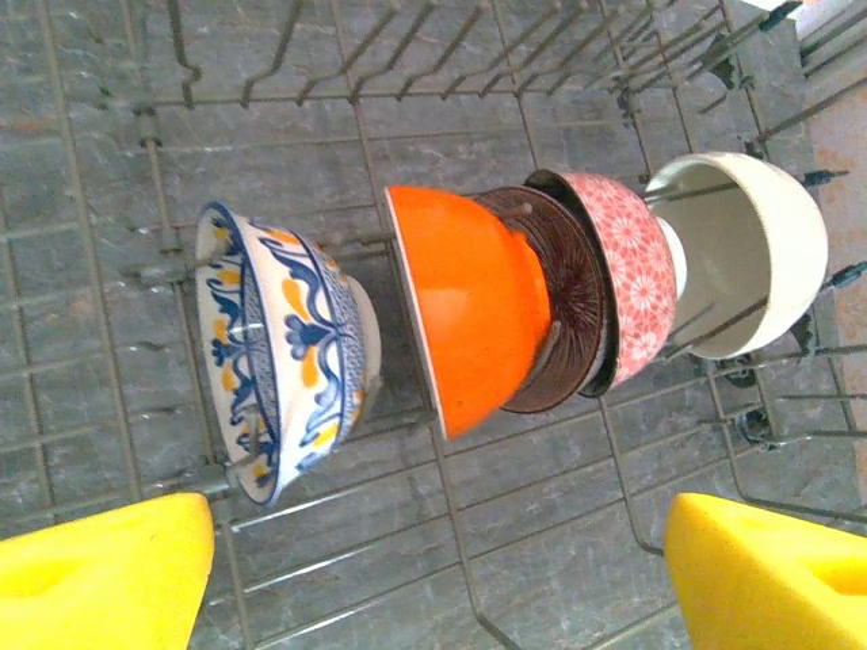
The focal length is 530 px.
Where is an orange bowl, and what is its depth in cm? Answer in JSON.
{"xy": [474, 278], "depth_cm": 20.1}
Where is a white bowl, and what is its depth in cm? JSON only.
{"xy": [772, 247], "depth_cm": 24.5}
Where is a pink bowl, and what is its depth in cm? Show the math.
Pixel: (633, 243)
Edge pixels: (580, 174), (655, 354)
Apparent size = √((655 − 580)² + (354 − 174)²) = 195 px
True size ≈ 8.7 cm
Depth = focal length × true size ÷ apparent size = 530 × 8.7 ÷ 195 = 23.6 cm
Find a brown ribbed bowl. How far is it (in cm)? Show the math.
Pixel: (561, 243)
Edge pixels: (534, 190), (563, 400)
Apparent size = √((563 − 534)² + (400 − 190)²) = 212 px
True size ≈ 9.8 cm
Depth = focal length × true size ÷ apparent size = 530 × 9.8 ÷ 212 = 24.5 cm
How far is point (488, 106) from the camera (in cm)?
37.4
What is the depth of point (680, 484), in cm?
36.9
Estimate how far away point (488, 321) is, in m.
0.202
